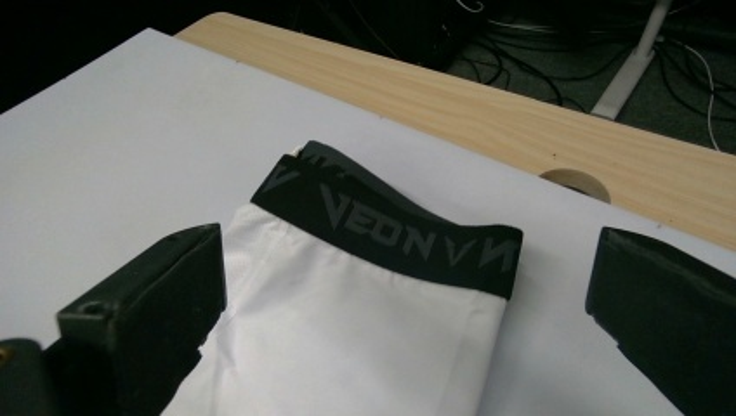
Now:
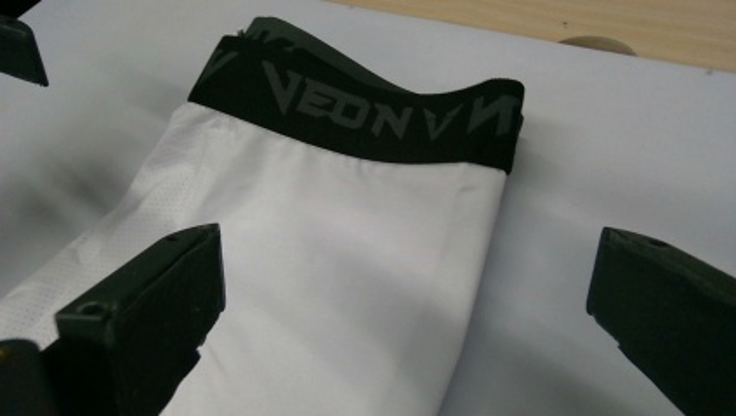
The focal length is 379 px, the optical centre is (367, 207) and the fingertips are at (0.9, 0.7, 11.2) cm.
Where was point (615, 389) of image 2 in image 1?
out of view
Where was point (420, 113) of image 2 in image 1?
[442, 240]
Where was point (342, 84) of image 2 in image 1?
[382, 207]
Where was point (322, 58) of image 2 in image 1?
[367, 184]
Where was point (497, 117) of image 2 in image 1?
[502, 257]
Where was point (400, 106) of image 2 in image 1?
[426, 230]
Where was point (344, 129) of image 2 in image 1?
[381, 245]
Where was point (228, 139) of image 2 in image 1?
[285, 242]
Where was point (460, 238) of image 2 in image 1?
[470, 350]
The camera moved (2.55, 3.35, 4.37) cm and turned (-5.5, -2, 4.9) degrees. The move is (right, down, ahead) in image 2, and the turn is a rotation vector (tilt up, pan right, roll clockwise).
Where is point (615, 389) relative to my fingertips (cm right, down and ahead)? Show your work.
Same point in image 1: out of view, so can't triangulate
Depth by eye ≈ 10.9 cm
Right of the camera = (x − centre x) × depth / focal length = (615 − 367) × 10.9 / 379 = 7.1 cm
Down from the camera = (y − centre y) × depth / focal length = (389 − 207) × 10.9 / 379 = 5.2 cm
Offset = (right, down, depth) − fingertips = (7.1, 5.2, 10.9) − (0.9, 0.7, 11.2) = (6.2, 4.5, -0.3) cm
If I closed now, would that point be between the fingertips? no
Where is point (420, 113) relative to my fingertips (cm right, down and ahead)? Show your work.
Same point in image 1: (442, 240)
Lens distortion: small
Without the rotation = (442, 240) rotated by (5.5, 2, -4.9) degrees = (457, 197)
Shift in y = 197 − 113 = 84 px
Pixels from centre = 197 − 207 = -10 px
Depth = (focal length × move down − pixels from centre × move ahead) / shift = (379 × 3.35 − (-10) × 4.37) / 84 = (1269.65 − (-43.7)) / 84 = 1313.35 / 84 = 15.6 cm
Right of the camera = (x − centre x) × depth / focal length = (420 − 367) × 15.6 / 379 = 2.2 cm
Down from the camera = (y − centre y) × depth / focal length = (113 − 207) × 15.6 / 379 = -3.9 cm
Offset = (right, down, depth) − fingertips = (2.2, -3.9, 15.6) − (0.9, 0.7, 11.2) = (1.3, -4.6, 4.4) cm
If I closed now, would that point be between the fingertips? no
